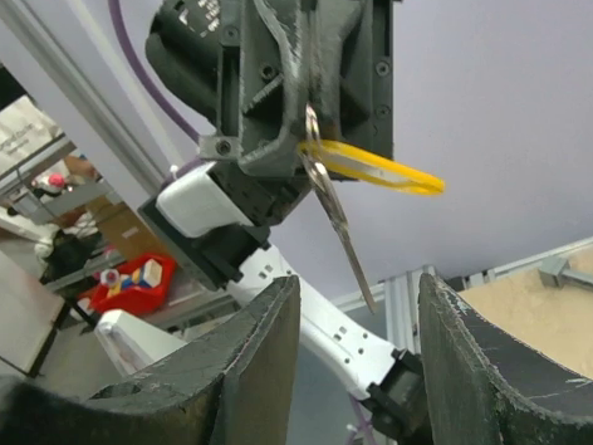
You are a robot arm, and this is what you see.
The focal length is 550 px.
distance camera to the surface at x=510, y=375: 0.077 metres
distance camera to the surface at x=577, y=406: 0.061 metres
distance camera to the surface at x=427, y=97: 0.727 metres
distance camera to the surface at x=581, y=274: 0.713 metres
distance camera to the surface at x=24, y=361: 2.917 metres
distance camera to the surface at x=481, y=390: 0.072 metres
